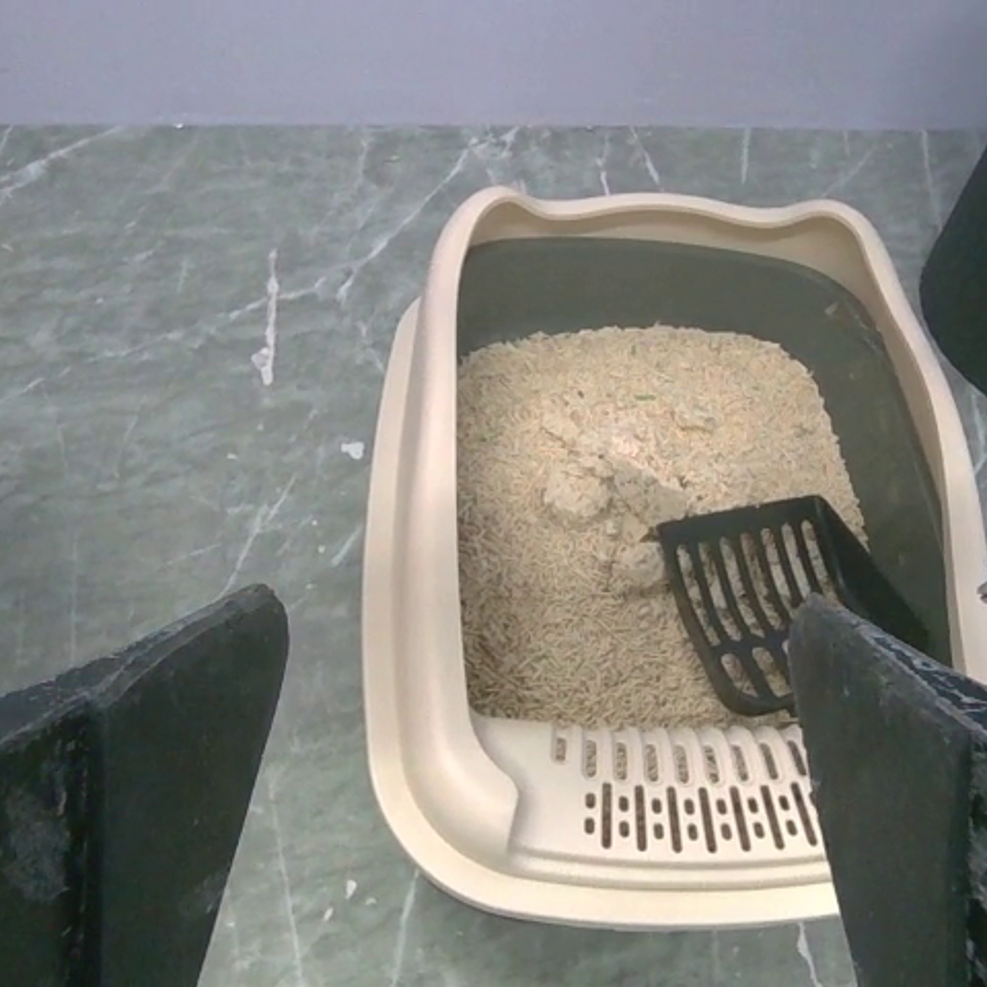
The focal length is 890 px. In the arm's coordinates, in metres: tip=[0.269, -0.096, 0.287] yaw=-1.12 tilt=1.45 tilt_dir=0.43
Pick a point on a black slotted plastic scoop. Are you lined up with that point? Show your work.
Black slotted plastic scoop: at (747, 593)
Where the gripper would land, going straight down: (473, 841)
Gap right in the image ≈ 0.127 m
Gap up in the image ≈ 0.129 m
Image right, in the arm's axes = (cos(yaw), sin(yaw)) = (cos(-1.12), sin(-1.12)) = (0.436, -0.900)
Image up, in the arm's axes = (-sin(yaw), cos(yaw)) = (0.900, 0.436)
Move = gap right × image right + gap up × image up = 0.127 × (0.436, -0.900) + 0.129 × (0.900, 0.436) = (0.171, -0.058) m
Target = tip + move = (0.269, -0.096) + (0.171, -0.058) = (0.440, -0.154) m
Distance to move = √(0.171² + (-0.058)²) = 0.181 m
Lined up (within 0.02 m)? 0.181 ≥ 0.02, so no
